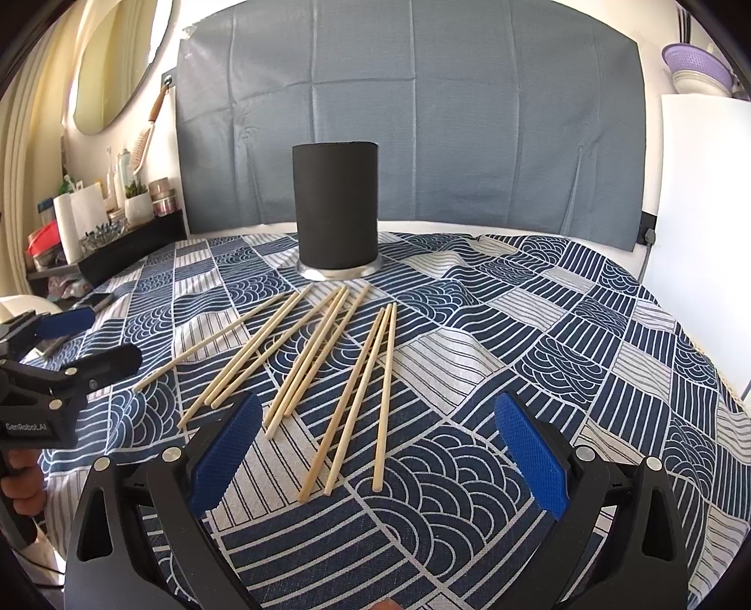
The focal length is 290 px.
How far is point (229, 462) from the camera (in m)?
0.08
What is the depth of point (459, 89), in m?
0.42
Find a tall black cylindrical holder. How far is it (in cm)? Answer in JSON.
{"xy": [335, 211], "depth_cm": 31.3}
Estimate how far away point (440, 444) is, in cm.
15.0
